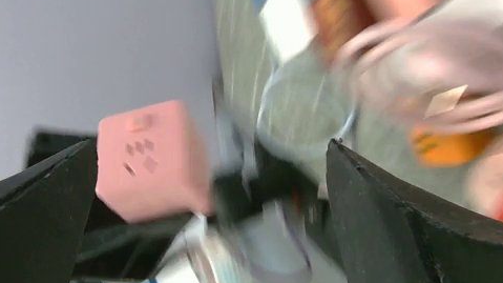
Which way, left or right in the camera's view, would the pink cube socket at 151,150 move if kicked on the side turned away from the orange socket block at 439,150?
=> right
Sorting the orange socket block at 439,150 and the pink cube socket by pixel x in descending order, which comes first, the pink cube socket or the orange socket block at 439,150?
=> the orange socket block
